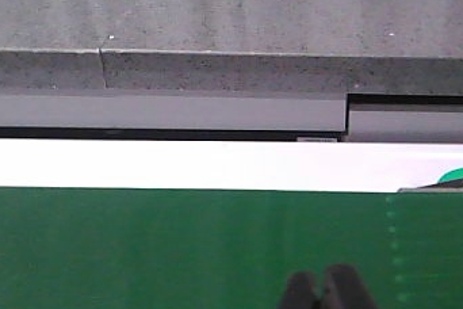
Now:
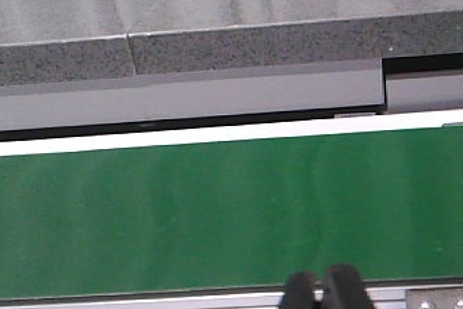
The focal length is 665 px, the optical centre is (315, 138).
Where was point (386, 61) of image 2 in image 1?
[351, 96]
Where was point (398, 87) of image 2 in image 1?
[360, 117]
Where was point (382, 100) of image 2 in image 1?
[343, 128]
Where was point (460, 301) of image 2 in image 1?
out of view
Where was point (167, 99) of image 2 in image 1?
[135, 111]
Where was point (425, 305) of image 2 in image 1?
out of view
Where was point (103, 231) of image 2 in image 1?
[78, 287]
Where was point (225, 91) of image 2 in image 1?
[193, 108]
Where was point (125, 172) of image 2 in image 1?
[98, 217]
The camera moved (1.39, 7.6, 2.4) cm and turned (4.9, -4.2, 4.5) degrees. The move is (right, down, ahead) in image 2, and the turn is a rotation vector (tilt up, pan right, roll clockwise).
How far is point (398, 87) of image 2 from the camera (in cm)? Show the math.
In image 1: (360, 117)
Lens distortion: small
Without the rotation = (360, 117) rotated by (-4.9, 4.2, -4.5) degrees = (410, 169)
Shift in y = 169 − 87 = 82 px
Pixels from centre = 169 − 138 = 31 px
Depth = (focal length × move down − pixels from centre × move ahead) / shift = (665 × 7.6 − 31 × 2.4) / 82 = (5054 − 74.4) / 82 = 4979.6 / 82 = 60.7 cm
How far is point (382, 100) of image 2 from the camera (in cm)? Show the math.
In image 1: (343, 128)
Lens distortion: small
Without the rotation = (343, 128) rotated by (-4.9, 4.2, -4.5) degrees = (394, 181)
Shift in y = 181 − 100 = 81 px
Pixels from centre = 181 − 138 = 43 px
Depth = (focal length × move down − pixels from centre × move ahead) / shift = (665 × 7.6 − 43 × 2.4) / 81 = (5054 − 103.2) / 81 = 4950.8 / 81 = 61.1 cm
